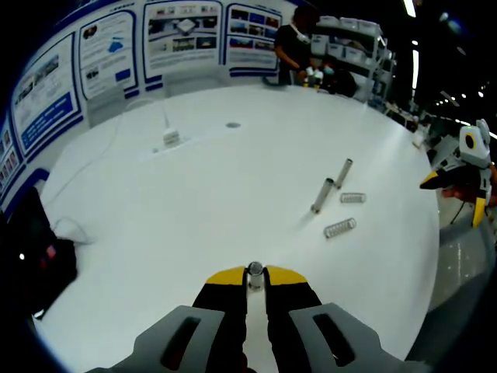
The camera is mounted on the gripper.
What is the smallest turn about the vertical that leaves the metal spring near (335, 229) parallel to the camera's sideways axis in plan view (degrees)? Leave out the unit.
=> 14
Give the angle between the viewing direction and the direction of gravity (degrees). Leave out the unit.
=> 46
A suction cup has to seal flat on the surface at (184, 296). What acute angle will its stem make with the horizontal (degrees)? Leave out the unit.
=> 90
